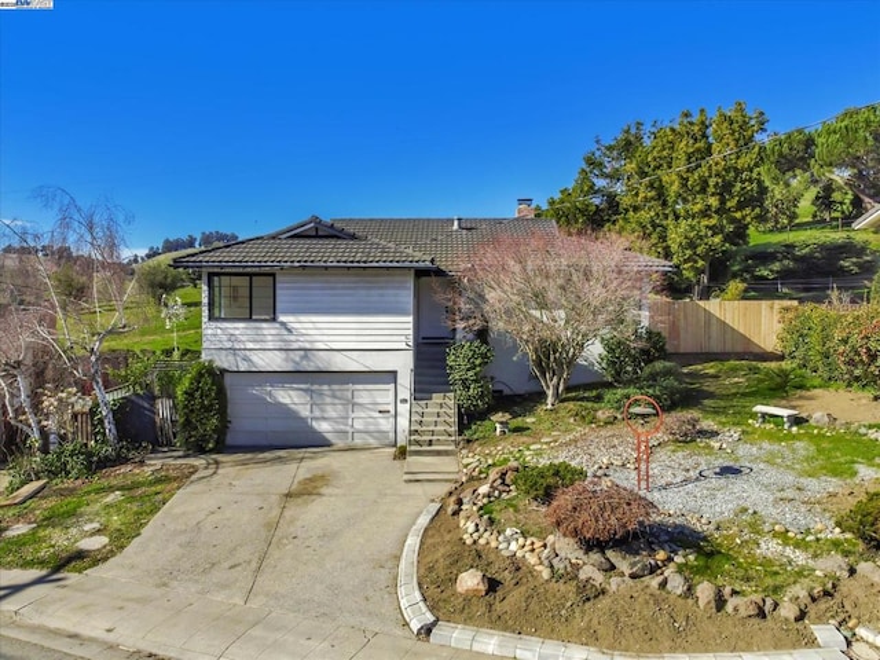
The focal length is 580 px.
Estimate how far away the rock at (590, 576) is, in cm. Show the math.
Endpoints: (578, 570), (605, 581)
Real size ≈ 34.3 cm
Size in pixels = √((605 − 578)² + (581 − 570)²) = 29 px
Distance from the camera = focal length × real size / size in pixels = 580 × 34.3 / 29 = 686.0 cm
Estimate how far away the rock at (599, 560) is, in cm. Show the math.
Endpoints: (585, 554), (614, 569)
Real size ≈ 39.4 cm
Size in pixels = √((614 − 585)² + (569 − 554)²) = 33 px
Distance from the camera = focal length × real size / size in pixels = 580 × 39.4 / 33 = 692.5 cm
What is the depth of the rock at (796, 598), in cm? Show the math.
Endpoints: (787, 589), (812, 602)
Real size ≈ 30.7 cm
Size in pixels = √((812 − 787)² + (602 − 589)²) = 28 px
Distance from the camera = focal length × real size / size in pixels = 580 × 30.7 / 28 = 635.9 cm
